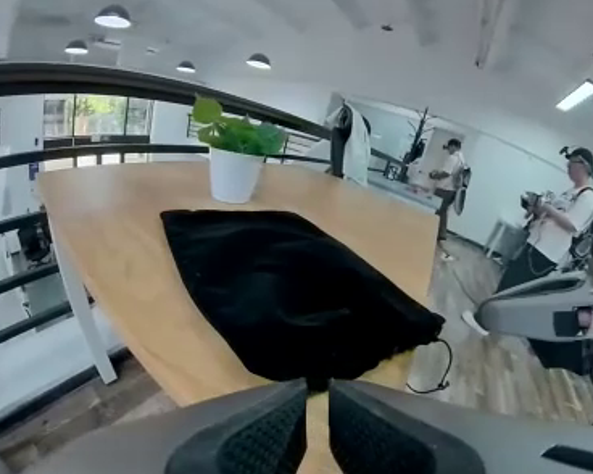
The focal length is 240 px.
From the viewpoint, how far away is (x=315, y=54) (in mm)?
4860

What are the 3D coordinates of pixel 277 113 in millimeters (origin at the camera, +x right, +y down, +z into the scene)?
(-101, -642, 1215)

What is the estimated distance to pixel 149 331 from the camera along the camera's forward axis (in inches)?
6.52

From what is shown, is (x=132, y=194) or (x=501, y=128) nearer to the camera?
(x=132, y=194)

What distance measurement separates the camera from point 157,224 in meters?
0.320

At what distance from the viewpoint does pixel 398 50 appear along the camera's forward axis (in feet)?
13.550

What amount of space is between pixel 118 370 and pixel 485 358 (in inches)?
86.45

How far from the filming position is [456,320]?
1729 mm

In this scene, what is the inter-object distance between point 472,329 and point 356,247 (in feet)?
6.478

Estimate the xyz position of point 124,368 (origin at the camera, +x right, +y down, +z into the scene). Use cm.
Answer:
(-72.6, 52.3, 81.8)

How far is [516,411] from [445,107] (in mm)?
5062

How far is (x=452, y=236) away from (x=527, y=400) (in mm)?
4055

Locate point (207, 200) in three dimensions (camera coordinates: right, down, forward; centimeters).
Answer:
(-16.8, -7.0, 45.0)

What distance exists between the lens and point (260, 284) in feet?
0.739

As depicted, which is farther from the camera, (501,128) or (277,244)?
(501,128)

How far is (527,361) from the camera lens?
1.328 m

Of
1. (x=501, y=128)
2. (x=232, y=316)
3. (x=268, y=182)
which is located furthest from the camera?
(x=501, y=128)

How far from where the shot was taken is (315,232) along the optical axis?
400 mm

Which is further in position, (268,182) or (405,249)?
(268,182)

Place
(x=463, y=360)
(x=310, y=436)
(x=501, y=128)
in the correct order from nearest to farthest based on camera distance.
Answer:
(x=310, y=436)
(x=463, y=360)
(x=501, y=128)

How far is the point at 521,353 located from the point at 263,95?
21.906 feet

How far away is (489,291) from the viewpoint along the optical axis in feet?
8.180

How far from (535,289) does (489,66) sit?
5814 millimetres
